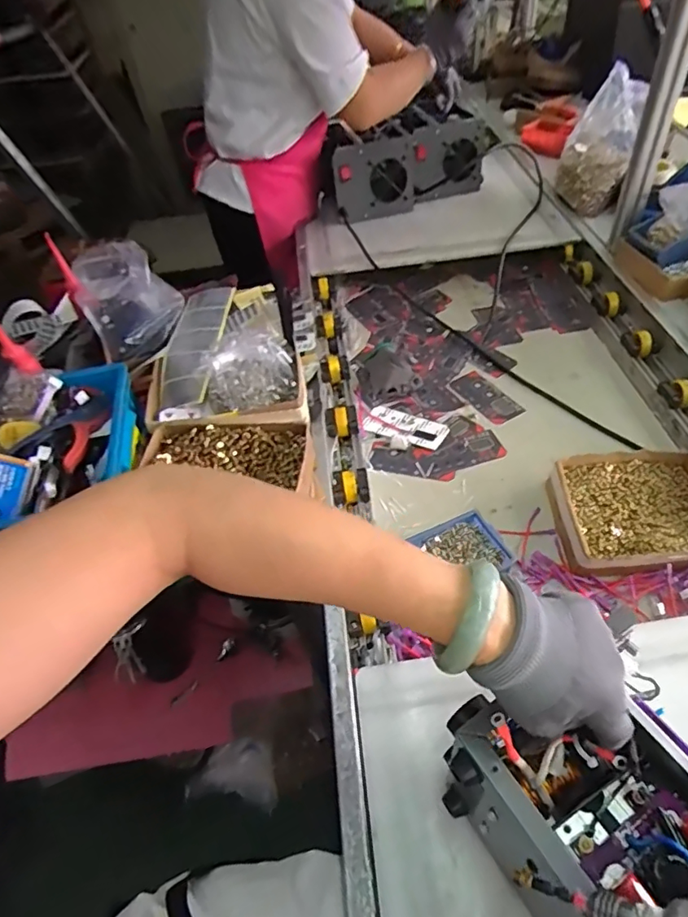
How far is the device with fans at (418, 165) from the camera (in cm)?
123.6
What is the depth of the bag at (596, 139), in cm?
116.8
